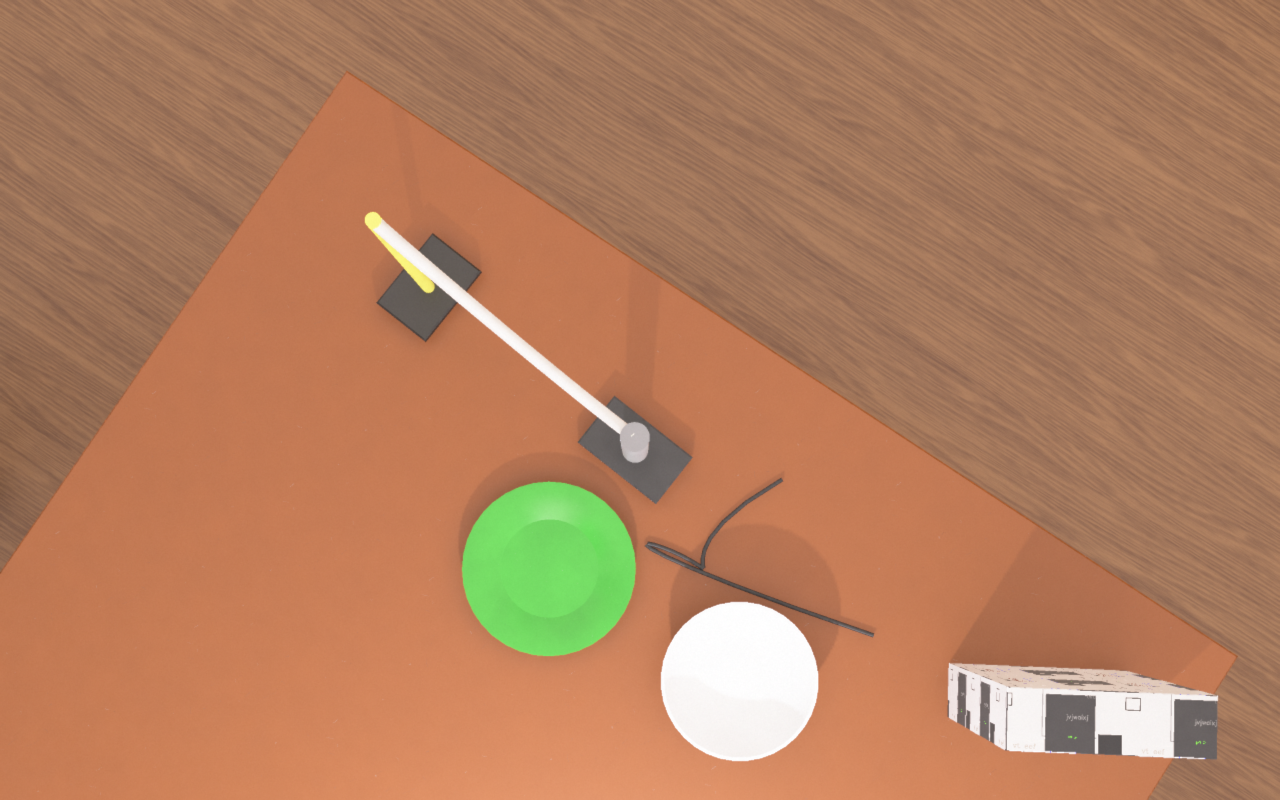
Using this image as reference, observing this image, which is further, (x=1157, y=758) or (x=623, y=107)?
(x=623, y=107)

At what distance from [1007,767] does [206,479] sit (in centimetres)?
91.7

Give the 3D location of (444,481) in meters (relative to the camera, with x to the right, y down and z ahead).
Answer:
(-0.212, 0.088, 1.840)

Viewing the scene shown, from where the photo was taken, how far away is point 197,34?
110.59 inches

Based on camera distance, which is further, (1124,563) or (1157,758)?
(1124,563)

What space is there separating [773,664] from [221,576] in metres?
0.602

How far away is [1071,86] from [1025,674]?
139.6 centimetres

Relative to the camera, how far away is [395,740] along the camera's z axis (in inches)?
71.56

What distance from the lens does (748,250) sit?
2.781 meters

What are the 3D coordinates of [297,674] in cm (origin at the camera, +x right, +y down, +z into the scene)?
(-36.8, 29.5, 182.3)

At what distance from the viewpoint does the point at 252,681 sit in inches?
71.76

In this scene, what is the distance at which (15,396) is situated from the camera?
2.760 meters

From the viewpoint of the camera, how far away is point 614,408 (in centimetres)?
183.2

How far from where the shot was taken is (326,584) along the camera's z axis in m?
1.831

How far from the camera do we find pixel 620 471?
5.992 feet

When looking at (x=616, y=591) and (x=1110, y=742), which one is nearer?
(x=1110, y=742)

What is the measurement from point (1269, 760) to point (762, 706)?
1279mm

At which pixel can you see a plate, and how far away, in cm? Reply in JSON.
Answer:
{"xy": [548, 568], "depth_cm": 182.9}
